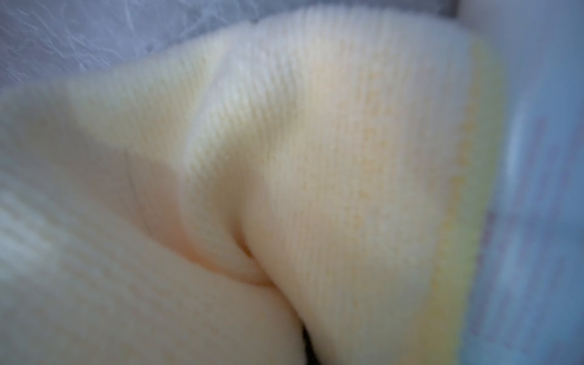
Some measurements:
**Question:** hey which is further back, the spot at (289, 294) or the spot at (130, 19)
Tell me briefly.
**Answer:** It's the spot at (130, 19).

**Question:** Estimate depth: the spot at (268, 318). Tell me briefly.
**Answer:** Roughly 6.0 cm from the viewpoint.

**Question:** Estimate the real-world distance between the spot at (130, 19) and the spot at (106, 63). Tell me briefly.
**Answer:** Roughly 2.8 cm.

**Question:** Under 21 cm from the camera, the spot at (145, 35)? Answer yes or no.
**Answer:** yes

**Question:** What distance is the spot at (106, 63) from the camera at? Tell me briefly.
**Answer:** Looks like 9.8 cm.

